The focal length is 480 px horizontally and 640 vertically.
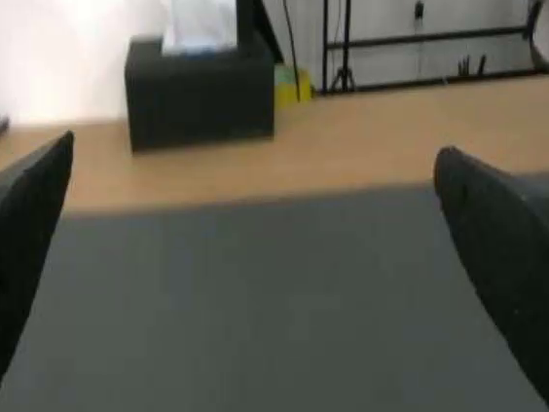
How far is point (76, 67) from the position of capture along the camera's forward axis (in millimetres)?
699

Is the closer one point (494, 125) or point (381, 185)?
point (381, 185)

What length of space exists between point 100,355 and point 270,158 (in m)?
0.314

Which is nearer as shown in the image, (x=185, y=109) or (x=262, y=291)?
(x=262, y=291)

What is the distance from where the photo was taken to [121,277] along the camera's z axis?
442mm

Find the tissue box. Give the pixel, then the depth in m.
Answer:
(199, 94), 0.623 m

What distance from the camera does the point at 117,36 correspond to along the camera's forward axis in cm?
69.8

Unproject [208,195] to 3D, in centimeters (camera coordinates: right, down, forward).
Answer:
(-7.9, -1.0, 55.5)

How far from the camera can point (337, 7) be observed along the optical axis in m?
2.926

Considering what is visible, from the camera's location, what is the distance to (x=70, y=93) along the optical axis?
2.332 feet

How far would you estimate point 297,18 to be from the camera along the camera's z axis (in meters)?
2.926

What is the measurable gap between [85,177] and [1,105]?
0.232 metres

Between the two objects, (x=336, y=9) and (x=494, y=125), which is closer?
(x=494, y=125)

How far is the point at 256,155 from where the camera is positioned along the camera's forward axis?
0.633 m

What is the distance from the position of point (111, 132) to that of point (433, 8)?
111.05 inches

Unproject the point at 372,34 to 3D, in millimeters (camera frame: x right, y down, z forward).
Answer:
(612, -822, 3048)

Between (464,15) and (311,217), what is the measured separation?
3008mm

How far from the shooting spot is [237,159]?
0.623 meters
